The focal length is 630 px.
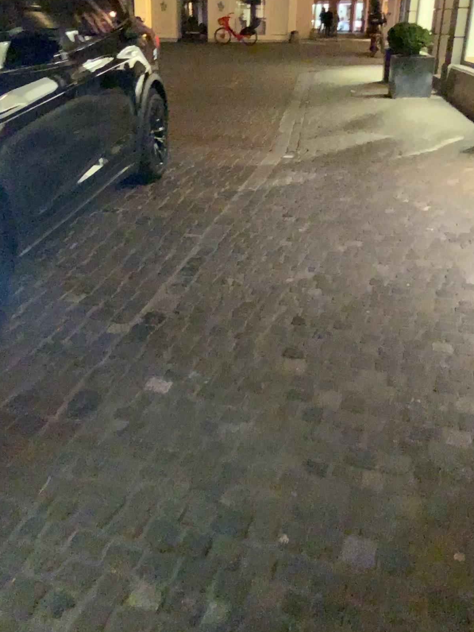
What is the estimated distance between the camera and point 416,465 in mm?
2064

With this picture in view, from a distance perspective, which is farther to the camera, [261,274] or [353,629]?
[261,274]

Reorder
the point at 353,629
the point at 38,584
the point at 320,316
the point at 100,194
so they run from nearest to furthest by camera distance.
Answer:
1. the point at 353,629
2. the point at 38,584
3. the point at 320,316
4. the point at 100,194

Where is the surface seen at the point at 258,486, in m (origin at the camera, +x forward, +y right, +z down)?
(1.97, 0.07, 0.53)

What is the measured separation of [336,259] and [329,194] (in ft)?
4.63

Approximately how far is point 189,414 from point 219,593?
796 millimetres

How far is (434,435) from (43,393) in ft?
4.74

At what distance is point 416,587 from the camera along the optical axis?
5.31 ft

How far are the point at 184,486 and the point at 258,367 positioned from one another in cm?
78

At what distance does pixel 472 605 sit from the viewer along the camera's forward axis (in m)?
1.57

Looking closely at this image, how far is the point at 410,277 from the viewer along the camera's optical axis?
3.51 m

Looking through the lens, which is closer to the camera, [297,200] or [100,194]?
[100,194]

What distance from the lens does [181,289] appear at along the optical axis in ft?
10.8

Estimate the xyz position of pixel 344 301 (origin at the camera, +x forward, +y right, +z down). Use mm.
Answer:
(3218, 550, -73)

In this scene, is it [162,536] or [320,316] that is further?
[320,316]

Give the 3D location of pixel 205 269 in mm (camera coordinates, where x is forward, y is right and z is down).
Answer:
(3566, -182, -266)

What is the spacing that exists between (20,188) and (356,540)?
7.30ft

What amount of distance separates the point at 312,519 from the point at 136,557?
514 mm

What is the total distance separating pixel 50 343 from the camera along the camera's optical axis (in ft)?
9.01

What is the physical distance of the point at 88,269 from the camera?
11.5ft

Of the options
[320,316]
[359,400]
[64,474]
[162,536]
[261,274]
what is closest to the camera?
[162,536]

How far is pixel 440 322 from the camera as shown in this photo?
301cm

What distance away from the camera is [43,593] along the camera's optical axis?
5.23 feet
